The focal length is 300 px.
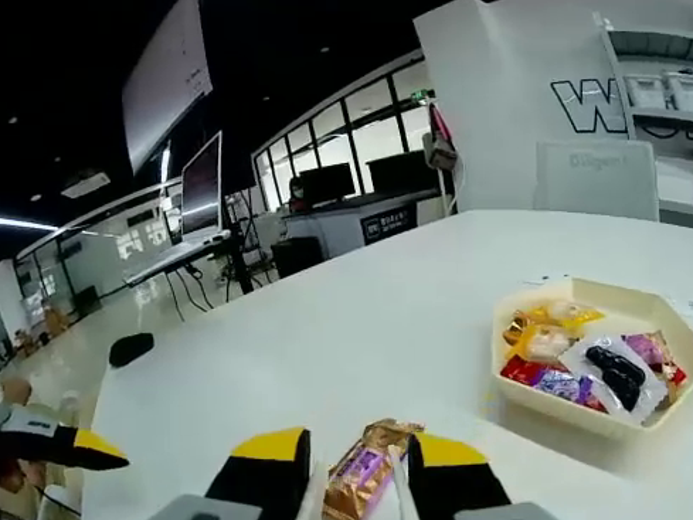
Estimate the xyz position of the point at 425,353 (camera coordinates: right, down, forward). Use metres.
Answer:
(0.075, 0.087, 0.265)

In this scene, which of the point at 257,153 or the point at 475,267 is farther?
the point at 257,153

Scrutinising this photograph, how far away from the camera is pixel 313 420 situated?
0.208 m

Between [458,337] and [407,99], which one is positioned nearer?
[458,337]

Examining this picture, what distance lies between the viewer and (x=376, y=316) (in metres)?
0.366

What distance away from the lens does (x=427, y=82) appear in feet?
9.425

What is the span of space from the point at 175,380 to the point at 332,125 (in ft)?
15.014

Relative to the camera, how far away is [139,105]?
64.5cm

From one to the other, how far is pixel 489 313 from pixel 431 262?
0.233 m

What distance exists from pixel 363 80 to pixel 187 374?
4.103 metres

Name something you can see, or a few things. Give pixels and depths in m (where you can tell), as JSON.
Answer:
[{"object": "tray", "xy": [600, 418]}, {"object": "wrapped snack", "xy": [366, 471], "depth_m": 0.138}, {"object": "table", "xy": [352, 312], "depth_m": 0.397}]

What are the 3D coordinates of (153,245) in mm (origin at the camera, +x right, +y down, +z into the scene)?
(-4074, -424, 5378)

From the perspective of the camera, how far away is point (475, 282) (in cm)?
40.0

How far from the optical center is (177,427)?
0.714 ft

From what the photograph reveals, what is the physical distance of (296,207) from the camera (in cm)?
315.9

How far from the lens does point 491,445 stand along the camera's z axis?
14.4cm

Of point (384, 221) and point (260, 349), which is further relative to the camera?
point (384, 221)

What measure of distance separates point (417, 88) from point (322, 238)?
2.143m
